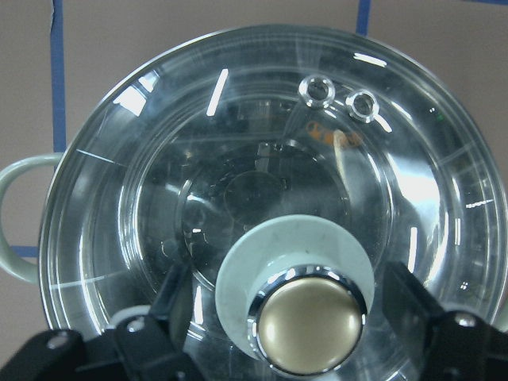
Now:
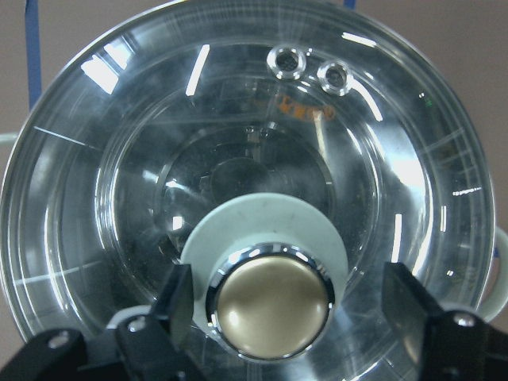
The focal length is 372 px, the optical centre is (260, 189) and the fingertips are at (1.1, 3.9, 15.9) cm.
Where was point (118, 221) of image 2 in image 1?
[141, 232]
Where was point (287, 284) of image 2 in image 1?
[324, 304]
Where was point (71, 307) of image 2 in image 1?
[100, 312]
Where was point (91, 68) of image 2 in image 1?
[127, 98]
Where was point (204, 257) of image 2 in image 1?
[240, 276]
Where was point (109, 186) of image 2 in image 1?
[133, 200]
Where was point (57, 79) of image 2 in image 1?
[98, 107]
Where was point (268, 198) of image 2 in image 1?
[300, 220]
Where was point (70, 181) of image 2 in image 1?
[104, 196]
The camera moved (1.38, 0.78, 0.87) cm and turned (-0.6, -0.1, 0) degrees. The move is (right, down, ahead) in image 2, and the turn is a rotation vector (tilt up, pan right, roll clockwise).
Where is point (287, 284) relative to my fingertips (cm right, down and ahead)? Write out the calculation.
In image 1: (324, 304)
Lens distortion: small
With the camera's turn undone = (324, 304) rotated by (0.6, 0.1, 0) degrees = (324, 300)
Shift in x = 324 − 287 = 37 px
Pixels from centre = 324 − 260 = 64 px
Depth = (focal length × move right − pixels from centre × move ahead) ÷ shift = (372 × 1.38 − 64 × 0.87) ÷ 37 = (513.36 − 55.68) ÷ 37 = 457.68 ÷ 37 = 12.4 cm
Right of the camera = (x − centre x) × depth ÷ focal length = (287 − 260) × 12.4 ÷ 372 = 0.9 cm
Down from the camera = (y − centre y) × depth ÷ focal length = (284 − 189) × 12.4 ÷ 372 = 3.2 cm
Offset = (right, down, depth) − fingertips = (0.9, 3.2, 12.4) − (1.1, 3.9, 15.9) = (-0.2, -0.7, -3.5) cm
If I closed now, would that point be between the fingertips? maybe
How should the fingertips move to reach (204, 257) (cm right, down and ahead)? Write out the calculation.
In image 1: (240, 276)
Lens distortion: small
With the camera's turn undone = (240, 276) rotated by (0.6, 0.1, 0) degrees = (241, 272)
Shift in x = 241 − 204 = 37 px
Pixels from centre = 241 − 260 = -19 px
Depth = (focal length × move right − pixels from centre × move ahead) ÷ shift = (372 × 1.38 − (-19) × 0.87) ÷ 37 = (513.36 − (-16.53)) ÷ 37 = 529.89 ÷ 37 = 14.3 cm
Right of the camera = (x − centre x) × depth ÷ focal length = (204 − 260) × 14.3 ÷ 372 = -2.2 cm
Down from the camera = (y − centre y) × depth ÷ focal length = (257 − 189) × 14.3 ÷ 372 = 2.6 cm
Offset = (right, down, depth) − fingertips = (-2.2, 2.6, 14.3) − (1.1, 3.9, 15.9) = (-3.3, -1.3, -1.6) cm
If I closed now, would that point be between the fingertips? maybe
